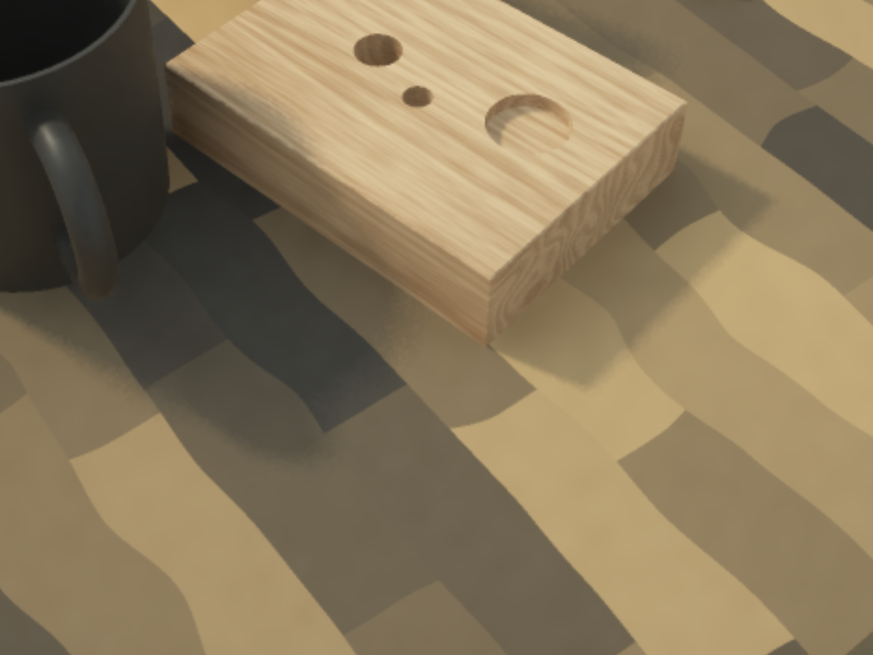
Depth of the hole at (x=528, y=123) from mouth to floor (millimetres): 5 millimetres
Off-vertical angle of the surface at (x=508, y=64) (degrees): 90°
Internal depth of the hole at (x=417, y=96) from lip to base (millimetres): 6 millimetres
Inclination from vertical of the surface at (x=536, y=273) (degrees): 0°
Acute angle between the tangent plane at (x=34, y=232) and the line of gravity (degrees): 2°
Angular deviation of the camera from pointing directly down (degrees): 38°
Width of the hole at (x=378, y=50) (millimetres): 14 millimetres
